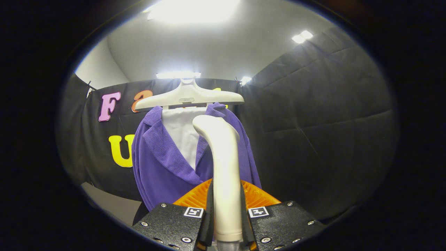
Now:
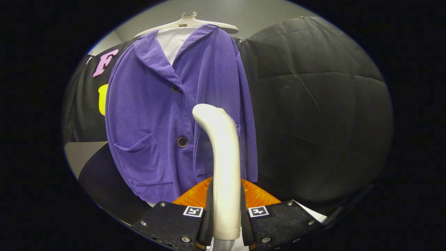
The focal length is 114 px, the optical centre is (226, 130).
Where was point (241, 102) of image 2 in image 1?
hidden
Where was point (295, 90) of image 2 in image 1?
[299, 144]
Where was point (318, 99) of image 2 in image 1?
[320, 151]
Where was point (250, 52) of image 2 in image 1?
[252, 100]
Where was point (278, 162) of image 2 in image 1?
hidden
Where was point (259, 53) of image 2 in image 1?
[262, 104]
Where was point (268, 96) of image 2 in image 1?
[274, 149]
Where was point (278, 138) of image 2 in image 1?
[286, 186]
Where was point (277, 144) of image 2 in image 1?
[285, 190]
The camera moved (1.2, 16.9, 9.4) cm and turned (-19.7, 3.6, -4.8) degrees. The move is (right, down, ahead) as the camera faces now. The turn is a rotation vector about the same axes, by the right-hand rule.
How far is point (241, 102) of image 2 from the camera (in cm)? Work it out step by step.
Same point in image 1: hidden, so can't triangulate
Depth ~ 28.1 cm
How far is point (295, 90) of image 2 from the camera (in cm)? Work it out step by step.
Same point in image 1: (299, 144)
Lens distortion: too large to triangulate
Depth ~ 49.1 cm
